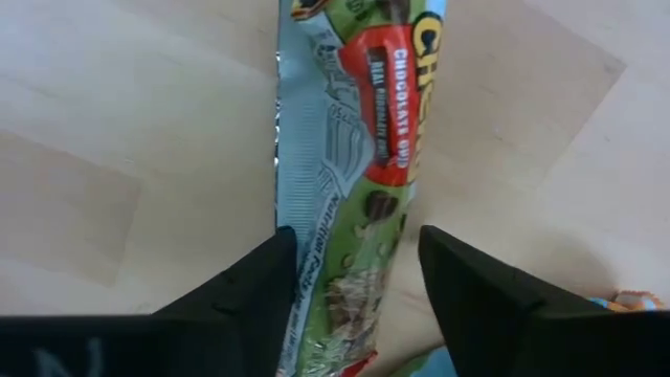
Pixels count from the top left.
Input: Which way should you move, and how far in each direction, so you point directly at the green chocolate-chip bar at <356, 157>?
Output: 0.5 cm to the left, 3.5 cm up
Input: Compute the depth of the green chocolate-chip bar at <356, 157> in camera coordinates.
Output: 7.7 cm
